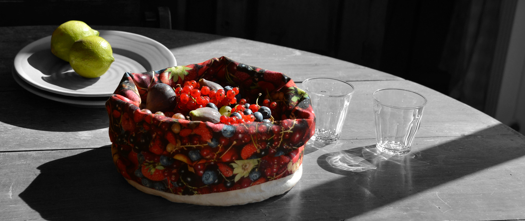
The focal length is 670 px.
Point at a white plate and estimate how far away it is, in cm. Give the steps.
Position in the image: (104, 85)
Edge pixels: (17, 72), (172, 55)
Span in the image = sqrt((172 - 17)**2 + (72 - 55)**2) = 156 px
Real span ~ 24.6 cm
Depth = focal length * real span / span in the image = 670 * 24.6 / 156 = 105.7 cm
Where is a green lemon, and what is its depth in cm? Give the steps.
Position in the image: (68, 37)
Edge pixels: (51, 51), (86, 24)
Span in the image = sqrt((86 - 51)**2 + (51 - 24)**2) = 44 px
Real span ~ 7.0 cm
Depth = focal length * real span / span in the image = 670 * 7.0 / 44 = 106.6 cm
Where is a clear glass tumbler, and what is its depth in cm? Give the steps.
Position in the image: (397, 119)
Edge pixels: (392, 155), (400, 89)
Span in the image = sqrt((400 - 392)**2 + (155 - 89)**2) = 66 px
Real span ~ 8.9 cm
Depth = focal length * real span / span in the image = 670 * 8.9 / 66 = 90.3 cm
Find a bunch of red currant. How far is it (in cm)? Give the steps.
Position in the image: (202, 96)
Edge pixels: (177, 95), (236, 98)
Span in the image = sqrt((236 - 177)**2 + (98 - 95)**2) = 59 px
Real span ~ 7.3 cm
Depth = focal length * real span / span in the image = 670 * 7.3 / 59 = 82.9 cm
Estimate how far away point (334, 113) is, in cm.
90.8
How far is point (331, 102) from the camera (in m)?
0.900
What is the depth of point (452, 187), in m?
0.825
